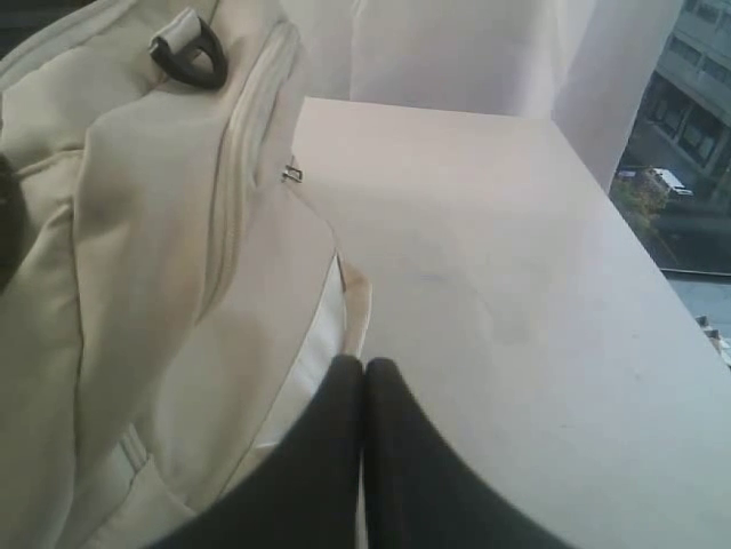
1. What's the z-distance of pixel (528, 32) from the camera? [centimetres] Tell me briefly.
That's 74.1 centimeters.
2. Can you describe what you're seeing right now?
I see a cream-coloured fabric bag with a zip on a white table, with a pale curtain behind it, a view of a building and a white vehicle outside on the right, and my dark gripper at the bottom.
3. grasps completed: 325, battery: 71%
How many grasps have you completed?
I've completed 325 grasps.
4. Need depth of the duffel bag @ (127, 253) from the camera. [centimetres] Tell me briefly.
I'd estimate 16.5 centimeters.
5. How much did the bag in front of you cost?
I can't tell what the bag cost just from looking at it.
